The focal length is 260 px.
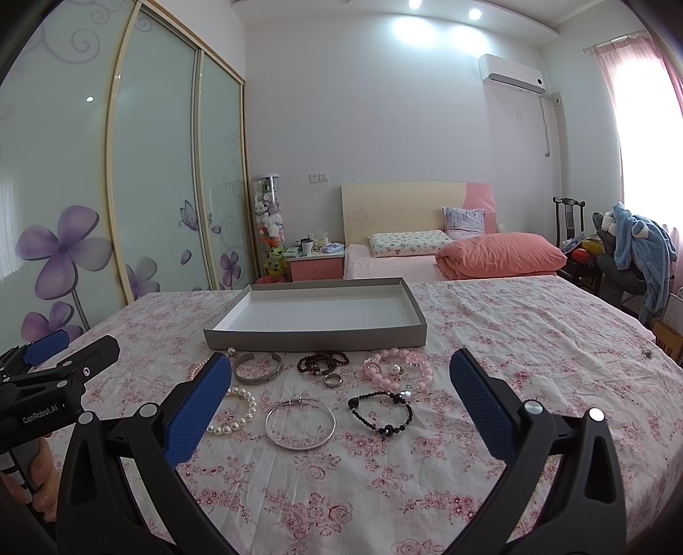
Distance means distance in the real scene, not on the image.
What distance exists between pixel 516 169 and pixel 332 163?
192.5cm

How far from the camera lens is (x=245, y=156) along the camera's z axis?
7.267 ft

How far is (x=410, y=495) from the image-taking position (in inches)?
5.65

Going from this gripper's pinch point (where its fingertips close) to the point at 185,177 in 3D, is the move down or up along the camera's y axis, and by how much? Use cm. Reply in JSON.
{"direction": "up", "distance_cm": 66.3}

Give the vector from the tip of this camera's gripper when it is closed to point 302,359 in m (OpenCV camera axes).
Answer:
(-0.051, 0.071, 0.201)

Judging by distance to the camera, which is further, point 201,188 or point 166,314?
point 201,188

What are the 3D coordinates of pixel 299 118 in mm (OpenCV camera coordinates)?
(-391, -1484, 2132)

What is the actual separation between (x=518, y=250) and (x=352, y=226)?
147.5 cm

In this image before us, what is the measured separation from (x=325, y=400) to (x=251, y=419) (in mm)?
83

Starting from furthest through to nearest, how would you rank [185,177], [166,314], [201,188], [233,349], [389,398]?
[201,188], [185,177], [166,314], [233,349], [389,398]

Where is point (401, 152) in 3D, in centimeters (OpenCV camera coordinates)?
(56.4, -114.9, 219.7)

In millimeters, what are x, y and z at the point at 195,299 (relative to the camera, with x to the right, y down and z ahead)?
(-365, 55, 590)

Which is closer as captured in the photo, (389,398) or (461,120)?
(389,398)

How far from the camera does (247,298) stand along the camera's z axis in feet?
1.748

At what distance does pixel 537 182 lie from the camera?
2171 mm

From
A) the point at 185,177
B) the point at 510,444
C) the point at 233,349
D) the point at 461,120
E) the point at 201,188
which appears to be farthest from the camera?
the point at 461,120

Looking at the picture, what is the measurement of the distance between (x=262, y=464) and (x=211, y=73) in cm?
235.0

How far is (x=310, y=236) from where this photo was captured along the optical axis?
8.036ft

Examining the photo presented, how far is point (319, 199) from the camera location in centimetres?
235.5

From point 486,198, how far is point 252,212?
2.290 meters

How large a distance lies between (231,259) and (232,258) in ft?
0.071

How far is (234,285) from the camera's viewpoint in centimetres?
202.7

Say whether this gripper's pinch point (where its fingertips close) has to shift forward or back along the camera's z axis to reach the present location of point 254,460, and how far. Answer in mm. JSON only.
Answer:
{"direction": "forward", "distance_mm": 55}

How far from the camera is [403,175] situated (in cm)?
225.8

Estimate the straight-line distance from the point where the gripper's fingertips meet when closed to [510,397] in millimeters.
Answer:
83

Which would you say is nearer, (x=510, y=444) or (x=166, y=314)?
(x=510, y=444)

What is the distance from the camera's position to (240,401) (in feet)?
0.854
